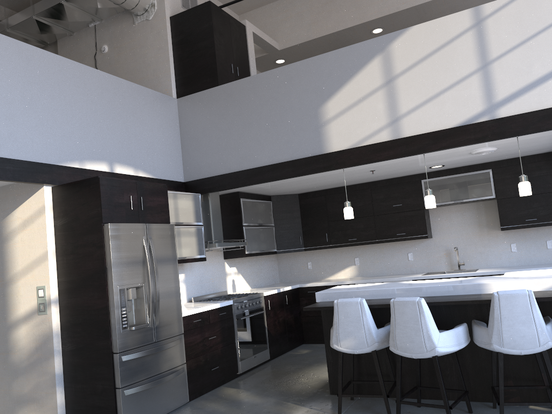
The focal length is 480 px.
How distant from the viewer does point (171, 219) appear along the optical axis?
5.28 metres

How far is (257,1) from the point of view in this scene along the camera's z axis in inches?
302

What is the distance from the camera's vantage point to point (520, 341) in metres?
3.28

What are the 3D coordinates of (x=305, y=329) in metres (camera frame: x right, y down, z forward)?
(0.44, 1.70, 7.07)

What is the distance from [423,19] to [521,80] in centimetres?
326

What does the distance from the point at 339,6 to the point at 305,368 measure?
17.1ft

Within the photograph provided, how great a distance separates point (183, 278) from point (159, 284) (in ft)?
4.56

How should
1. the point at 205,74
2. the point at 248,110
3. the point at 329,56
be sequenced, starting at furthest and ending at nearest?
the point at 205,74 > the point at 248,110 > the point at 329,56

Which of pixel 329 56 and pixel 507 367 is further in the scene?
pixel 329 56

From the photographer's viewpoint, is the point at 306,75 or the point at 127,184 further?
the point at 306,75

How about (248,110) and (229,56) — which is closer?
(248,110)

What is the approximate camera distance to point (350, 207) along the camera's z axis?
16.8 ft

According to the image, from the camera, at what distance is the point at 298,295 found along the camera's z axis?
7.12m

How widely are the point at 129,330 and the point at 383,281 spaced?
143 inches

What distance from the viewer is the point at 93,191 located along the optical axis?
414 cm

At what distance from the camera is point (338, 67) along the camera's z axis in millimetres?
5165

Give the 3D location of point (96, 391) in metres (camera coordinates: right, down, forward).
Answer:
(-1.52, 1.50, 4.06)

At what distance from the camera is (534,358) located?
372 centimetres

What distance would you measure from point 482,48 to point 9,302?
5.06 metres

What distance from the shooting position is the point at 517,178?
6.11m

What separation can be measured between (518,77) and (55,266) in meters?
4.53

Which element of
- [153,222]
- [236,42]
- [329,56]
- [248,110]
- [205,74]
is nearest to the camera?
[153,222]

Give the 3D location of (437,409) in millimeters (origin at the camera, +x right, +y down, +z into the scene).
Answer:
(1296, 1560, 3823)
